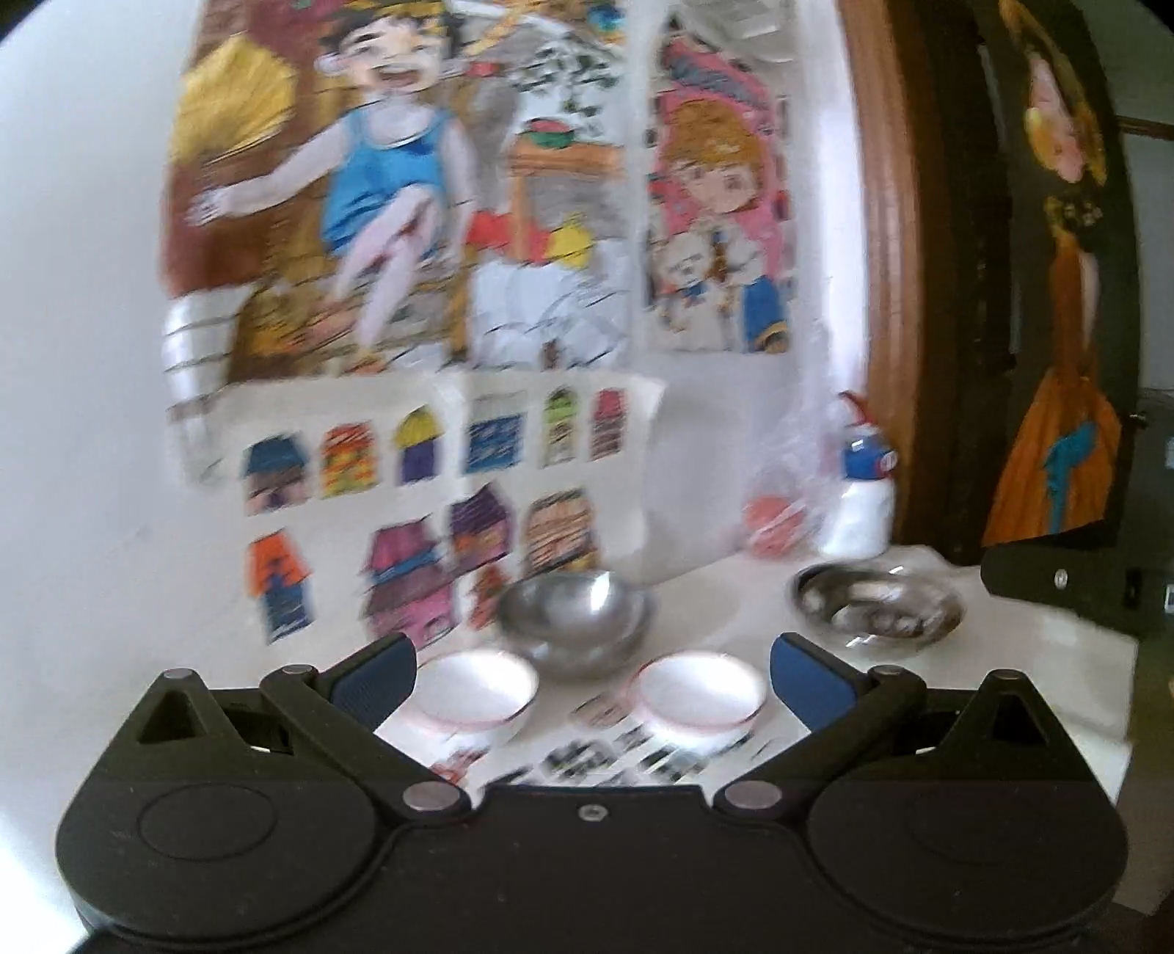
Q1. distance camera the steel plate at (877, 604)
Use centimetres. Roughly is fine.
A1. 48 centimetres

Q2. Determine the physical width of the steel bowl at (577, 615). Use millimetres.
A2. 116 millimetres

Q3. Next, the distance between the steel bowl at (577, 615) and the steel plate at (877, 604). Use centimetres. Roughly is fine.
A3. 29 centimetres

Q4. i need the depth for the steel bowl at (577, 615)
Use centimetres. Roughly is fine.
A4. 44 centimetres

